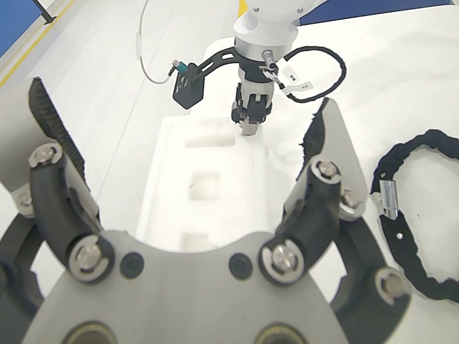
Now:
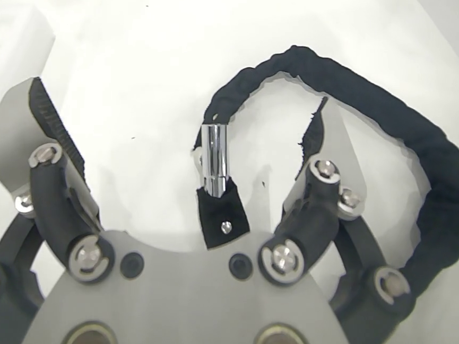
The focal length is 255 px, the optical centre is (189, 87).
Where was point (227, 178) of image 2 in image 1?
[398, 209]
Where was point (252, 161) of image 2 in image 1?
[410, 202]
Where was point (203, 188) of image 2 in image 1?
[384, 215]
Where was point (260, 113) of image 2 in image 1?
[411, 172]
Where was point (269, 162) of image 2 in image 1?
[421, 203]
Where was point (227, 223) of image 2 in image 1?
[401, 233]
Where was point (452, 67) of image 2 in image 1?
out of view
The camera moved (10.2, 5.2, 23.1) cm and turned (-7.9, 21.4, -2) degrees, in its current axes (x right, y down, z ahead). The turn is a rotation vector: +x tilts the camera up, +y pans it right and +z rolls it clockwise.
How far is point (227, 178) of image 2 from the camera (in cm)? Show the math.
Match in image 1: (398, 209)
Lens distortion: too large to triangulate
Depth by eye ≈ 17.0 cm
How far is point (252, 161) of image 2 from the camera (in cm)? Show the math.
Match in image 1: (410, 202)
Lens distortion: too large to triangulate
Depth by eye ≈ 20.2 cm
